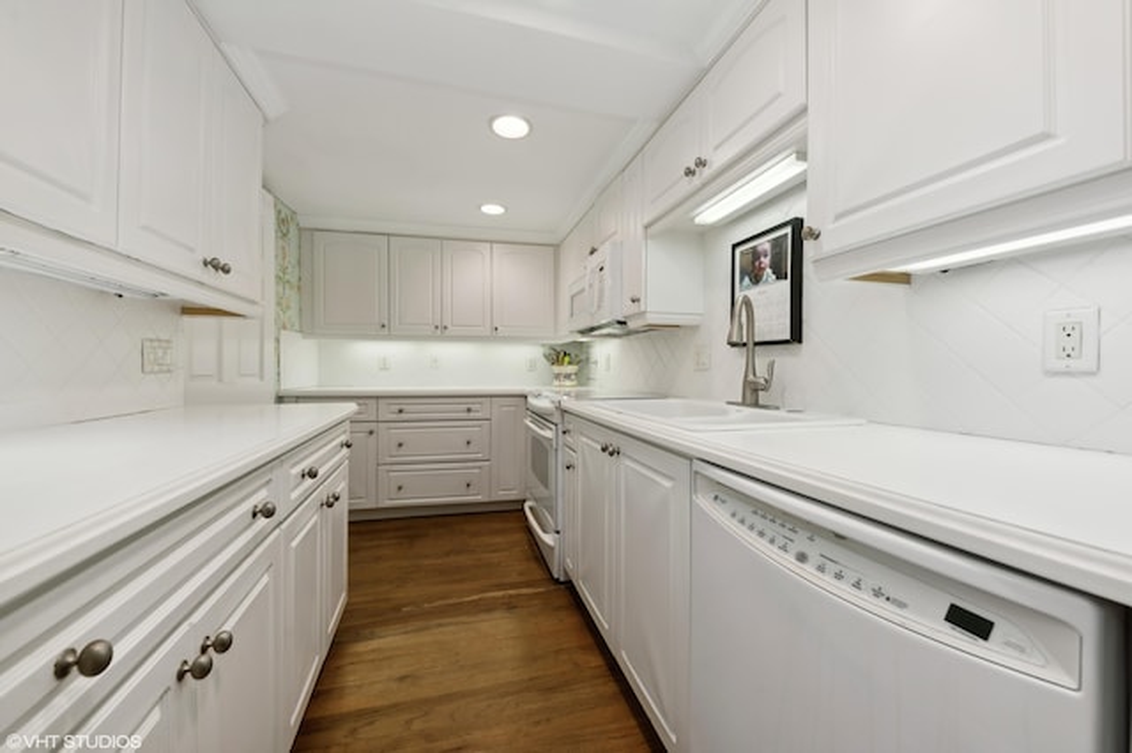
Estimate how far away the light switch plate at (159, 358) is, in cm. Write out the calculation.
Endpoints: (157, 337), (157, 374)
True size ≈ 13.5 cm
Size in pixels = 374 − 337 = 37 px
Focal length ≈ 430 px
Distance from the camera = focal length × true size / size in pixels = 430 × 13.5 / 37 = 156.9 cm
